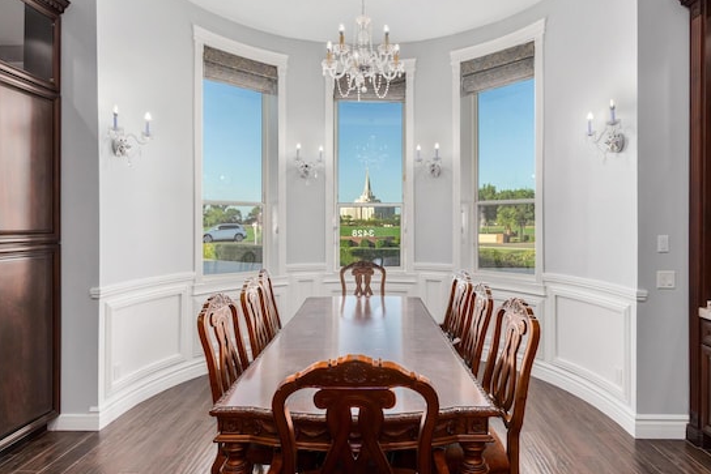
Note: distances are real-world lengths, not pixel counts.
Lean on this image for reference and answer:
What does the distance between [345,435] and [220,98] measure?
4407 millimetres

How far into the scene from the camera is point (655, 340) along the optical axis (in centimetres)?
336

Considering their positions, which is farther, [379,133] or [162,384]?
[379,133]

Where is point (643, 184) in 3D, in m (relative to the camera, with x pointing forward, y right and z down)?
(3.35, 1.87, -0.34)

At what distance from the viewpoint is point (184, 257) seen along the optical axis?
4.73 metres

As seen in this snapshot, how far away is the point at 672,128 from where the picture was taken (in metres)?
3.32

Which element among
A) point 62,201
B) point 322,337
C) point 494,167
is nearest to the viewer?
point 322,337

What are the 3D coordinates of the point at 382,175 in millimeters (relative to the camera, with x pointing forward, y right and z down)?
(5830, 300, -685)

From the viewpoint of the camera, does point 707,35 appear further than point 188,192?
No

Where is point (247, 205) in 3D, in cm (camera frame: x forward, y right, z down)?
(543, -111, -32)

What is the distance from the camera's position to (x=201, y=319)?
6.63 feet

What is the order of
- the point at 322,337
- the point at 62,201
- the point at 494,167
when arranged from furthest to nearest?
the point at 494,167
the point at 62,201
the point at 322,337

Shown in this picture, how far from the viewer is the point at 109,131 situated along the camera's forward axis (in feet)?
12.1

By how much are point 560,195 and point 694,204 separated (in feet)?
4.26

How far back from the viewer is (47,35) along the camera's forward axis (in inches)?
137

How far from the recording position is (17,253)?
3.20 metres

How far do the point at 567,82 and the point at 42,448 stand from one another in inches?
184

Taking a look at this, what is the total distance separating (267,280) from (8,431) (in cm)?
175

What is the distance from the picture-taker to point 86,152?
11.7 ft

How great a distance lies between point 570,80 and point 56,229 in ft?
13.4

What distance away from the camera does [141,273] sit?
4145mm

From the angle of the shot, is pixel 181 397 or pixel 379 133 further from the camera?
pixel 379 133

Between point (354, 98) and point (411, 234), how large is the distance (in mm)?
1620
